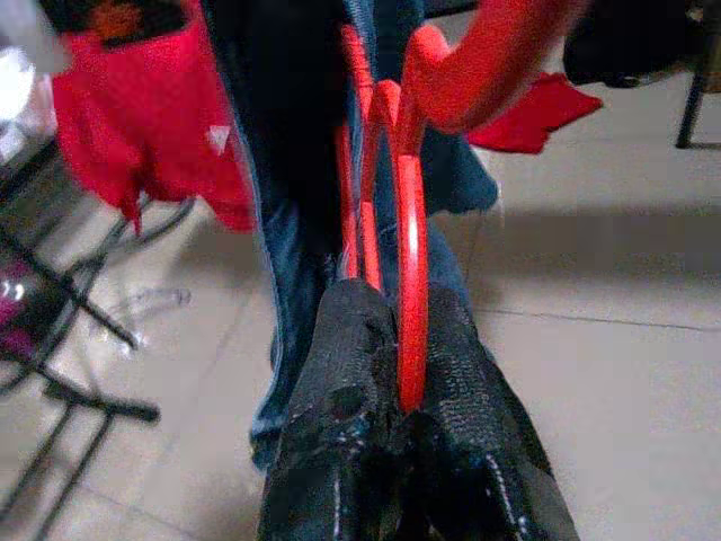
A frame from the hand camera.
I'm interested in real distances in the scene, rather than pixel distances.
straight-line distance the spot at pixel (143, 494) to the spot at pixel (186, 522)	12.4 cm
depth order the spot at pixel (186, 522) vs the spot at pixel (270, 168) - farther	The spot at pixel (186, 522)
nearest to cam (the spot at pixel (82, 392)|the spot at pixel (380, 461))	The spot at pixel (380, 461)
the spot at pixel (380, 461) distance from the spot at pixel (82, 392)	125.1 cm
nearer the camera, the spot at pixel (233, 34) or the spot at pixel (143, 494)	The spot at pixel (233, 34)
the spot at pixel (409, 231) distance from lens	6.1 cm
